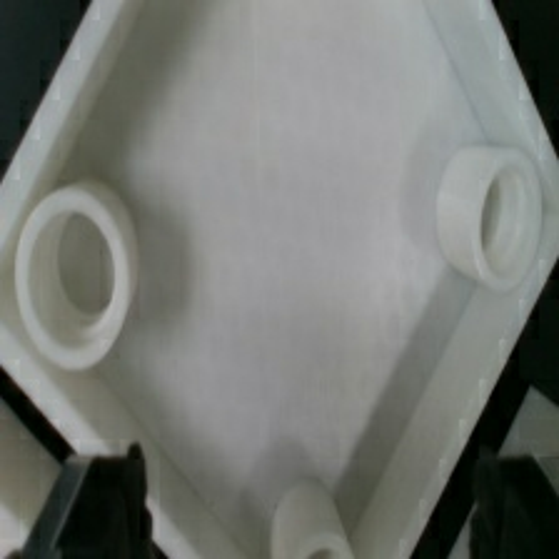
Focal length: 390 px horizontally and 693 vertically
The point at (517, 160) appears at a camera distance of fifteen centimetres.
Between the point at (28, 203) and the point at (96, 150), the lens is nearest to the point at (28, 203).
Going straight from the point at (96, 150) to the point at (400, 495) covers fourteen centimetres.
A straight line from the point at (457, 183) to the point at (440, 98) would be two centimetres long.
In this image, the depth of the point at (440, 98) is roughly seventeen centimetres.
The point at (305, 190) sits sixteen centimetres from the camera.
